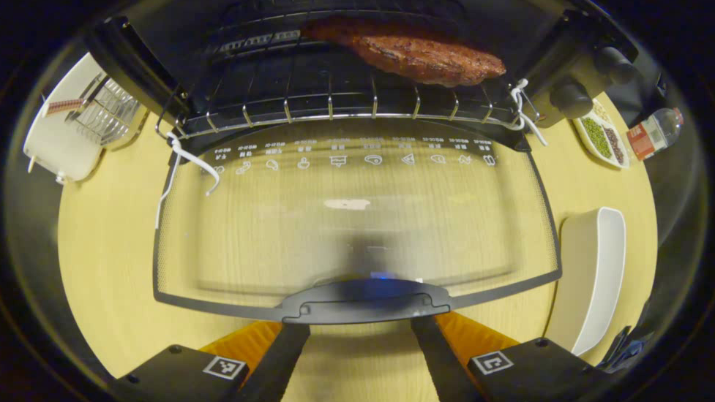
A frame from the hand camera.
Give the depth of pixel (255, 259) relative to the camera.
[a] 0.075 metres [b] 0.159 metres [c] 0.109 metres
b
What's the camera's distance to pixel (497, 267)?
[a] 0.160 metres [b] 0.328 metres
a
Give the depth of pixel (514, 201) relative to the camera.
[a] 0.704 metres [b] 0.353 metres [c] 0.089 metres [d] 0.177 metres
d
Could you figure out which of pixel (476, 340) and pixel (291, 167) is farther away?
[a] pixel (476, 340) [b] pixel (291, 167)
b
